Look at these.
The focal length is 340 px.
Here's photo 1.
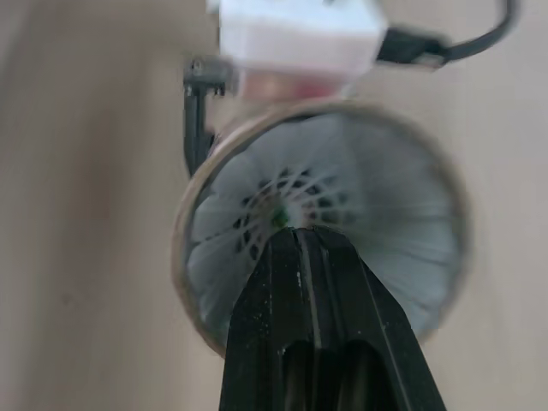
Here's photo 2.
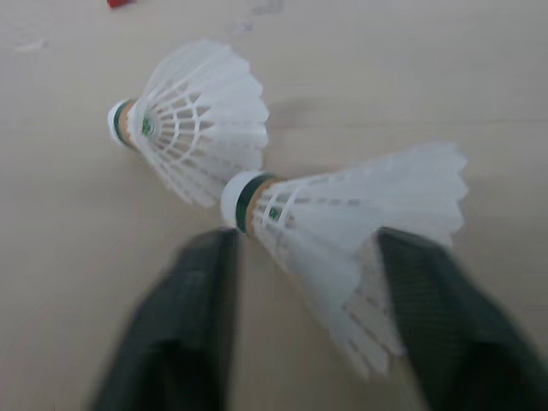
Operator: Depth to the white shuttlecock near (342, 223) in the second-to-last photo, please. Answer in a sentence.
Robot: The white shuttlecock near (342, 223) in the second-to-last photo sits 11.6 centimeters from the camera.
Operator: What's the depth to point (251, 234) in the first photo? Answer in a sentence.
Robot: The z-distance from the camera to point (251, 234) in the first photo is 11.6 centimeters.
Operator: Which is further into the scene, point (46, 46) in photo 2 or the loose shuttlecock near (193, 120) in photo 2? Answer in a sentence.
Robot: From the camera's viewpoint, the farther of point (46, 46) in photo 2 and the loose shuttlecock near (193, 120) in photo 2 is point (46, 46) in photo 2.
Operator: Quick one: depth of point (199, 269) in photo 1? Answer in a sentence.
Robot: In camera coordinates, point (199, 269) in photo 1 has a depth of 8.1 centimeters.
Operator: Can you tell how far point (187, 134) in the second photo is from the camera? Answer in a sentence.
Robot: The camera sees point (187, 134) in the second photo at a depth of 15.9 centimeters.
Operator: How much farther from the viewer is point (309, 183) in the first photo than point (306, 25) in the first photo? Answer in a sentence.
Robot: Seen from the camera, point (309, 183) in the first photo lies further off than point (306, 25) in the first photo by about 2.7 centimeters.
